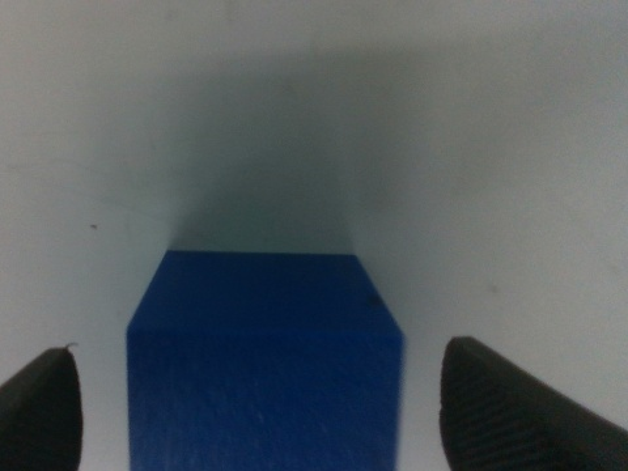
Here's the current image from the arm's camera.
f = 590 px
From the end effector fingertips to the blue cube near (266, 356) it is 1.4 centimeters.
